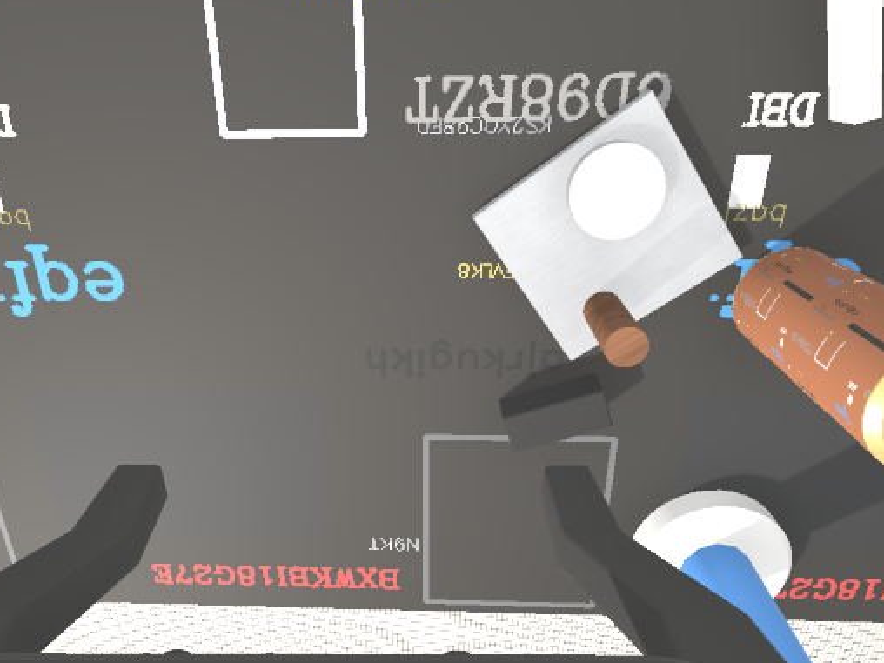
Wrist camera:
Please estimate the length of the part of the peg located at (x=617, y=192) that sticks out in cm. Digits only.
0.9

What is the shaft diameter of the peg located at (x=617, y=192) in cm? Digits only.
4.4

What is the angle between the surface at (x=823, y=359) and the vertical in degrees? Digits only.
0

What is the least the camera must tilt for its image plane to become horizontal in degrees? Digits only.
21

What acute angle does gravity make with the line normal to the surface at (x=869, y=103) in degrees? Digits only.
0

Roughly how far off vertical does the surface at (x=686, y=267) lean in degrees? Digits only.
90

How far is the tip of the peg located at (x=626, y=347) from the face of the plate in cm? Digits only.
5.2

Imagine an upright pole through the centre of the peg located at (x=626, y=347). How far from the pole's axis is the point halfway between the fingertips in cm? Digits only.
11.0

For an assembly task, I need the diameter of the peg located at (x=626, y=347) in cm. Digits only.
2.0

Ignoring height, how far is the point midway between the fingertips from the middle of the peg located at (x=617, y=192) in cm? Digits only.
10.4

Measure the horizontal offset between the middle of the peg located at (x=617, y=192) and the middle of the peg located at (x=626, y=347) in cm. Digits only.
6.1

